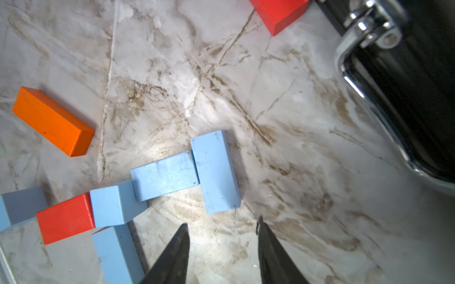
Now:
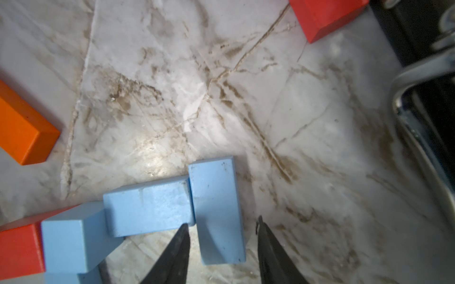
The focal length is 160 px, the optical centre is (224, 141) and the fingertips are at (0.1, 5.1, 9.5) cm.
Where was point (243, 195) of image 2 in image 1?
[235, 160]
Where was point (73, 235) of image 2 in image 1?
[112, 197]
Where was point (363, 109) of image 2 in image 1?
[320, 80]
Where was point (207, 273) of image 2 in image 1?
[214, 226]
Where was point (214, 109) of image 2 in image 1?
[206, 97]
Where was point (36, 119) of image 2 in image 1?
[77, 122]
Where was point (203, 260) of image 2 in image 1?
[208, 210]
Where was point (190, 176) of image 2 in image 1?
[192, 147]
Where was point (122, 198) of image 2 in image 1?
[144, 171]
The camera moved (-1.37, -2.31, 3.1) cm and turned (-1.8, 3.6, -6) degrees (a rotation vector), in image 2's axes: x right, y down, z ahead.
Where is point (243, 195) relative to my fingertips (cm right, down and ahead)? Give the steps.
Match in image 1: (235, 160)
Lens distortion: small
With the camera's turn undone = (235, 160) rotated by (1.8, -3.6, 6) degrees = (223, 155)
Shift in y = 155 - 195 = -40 px
Pixels from centre = 155 - 141 = 14 px
Depth = (focal length × move down - pixels from centre × move ahead) / shift = (160 × (-2.31) - 14 × 3.1) / (-40) = (-369.6 - 43.4) / (-40) = -413 / (-40) = 10.3 cm
Right of the camera ≈ 1.3 cm
Down from the camera ≈ 3.3 cm
From the fingertips = (right, down, depth) - fingertips = (1.3, 3.3, 10.3) - (0.1, 5.1, 9.5) = (1.2, -1.8, 0.8) cm
Between the fingers? no
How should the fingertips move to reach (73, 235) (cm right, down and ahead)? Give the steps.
Match in image 1: (112, 197)
Lens distortion: small
With the camera's turn undone = (112, 197) rotated by (1.8, -3.6, 6) degrees = (92, 181)
Shift in y = 181 - 235 = -54 px
Pixels from centre = 181 - 141 = 40 px
Depth = (focal length × move down - pixels from centre × move ahead) / shift = (160 × (-2.31) - 40 × 3.1) / (-54) = (-369.6 - 124) / (-54) = -493.6 / (-54) = 9.1 cm
Right of the camera ≈ -8.7 cm
Down from the camera ≈ 5.1 cm
From the fingertips = (right, down, depth) - fingertips = (-8.7, 5.1, 9.1) - (0.1, 5.1, 9.5) = (-8.8, 0.0, -0.4) cm
Between the fingers? no
